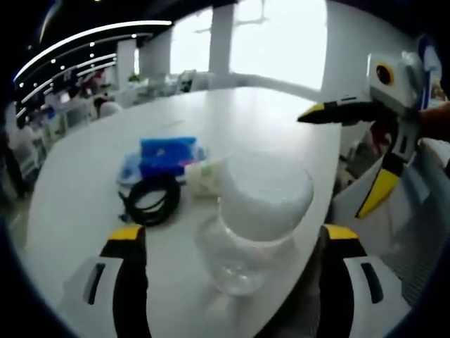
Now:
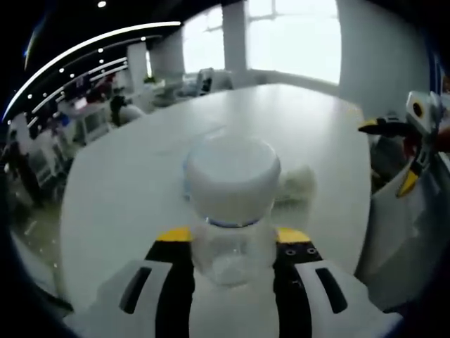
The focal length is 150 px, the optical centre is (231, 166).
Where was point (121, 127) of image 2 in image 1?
[94, 122]
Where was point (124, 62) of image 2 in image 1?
[114, 58]
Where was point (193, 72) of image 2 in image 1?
[177, 74]
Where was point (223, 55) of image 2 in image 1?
[209, 57]
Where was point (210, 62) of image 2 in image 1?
[195, 63]
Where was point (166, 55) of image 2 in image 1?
[155, 55]
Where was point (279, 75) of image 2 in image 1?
[261, 80]
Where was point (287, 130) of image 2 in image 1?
[243, 127]
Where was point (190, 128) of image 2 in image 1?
[149, 124]
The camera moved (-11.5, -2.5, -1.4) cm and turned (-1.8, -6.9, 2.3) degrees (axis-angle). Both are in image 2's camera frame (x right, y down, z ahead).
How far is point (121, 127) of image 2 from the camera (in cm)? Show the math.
Same point in image 1: (94, 122)
Lens distortion: too large to triangulate
Depth by eye ≈ 70.6 cm
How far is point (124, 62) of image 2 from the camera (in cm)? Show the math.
Same point in image 1: (114, 58)
Lens distortion: too large to triangulate
Depth by eye ≈ 320.8 cm
